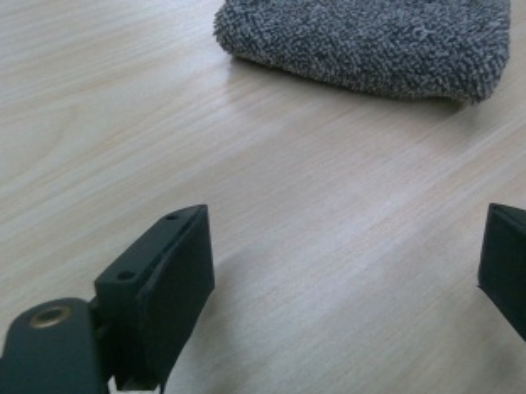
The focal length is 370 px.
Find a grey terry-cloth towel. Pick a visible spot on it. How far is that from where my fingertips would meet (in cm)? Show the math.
Where the fingertips would meet: at (340, 227), depth ~ 11.4 cm
Grey terry-cloth towel: at (399, 48), depth ~ 13.1 cm
Forward = object depth - fingertip depth = 13.1 - 11.4 = 1.7 cm
Right of the fingertips ~ 2.3 cm
Down from the fingertips ~ -6.3 cm
Total distance = sqrt(forward**2 + right**2 + down**2) = sqrt(1.7**2 + 2.3**2 + (-6.3)**2) = 6.9 cm
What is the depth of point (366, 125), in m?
0.148
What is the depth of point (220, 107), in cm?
14.9
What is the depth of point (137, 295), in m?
0.062
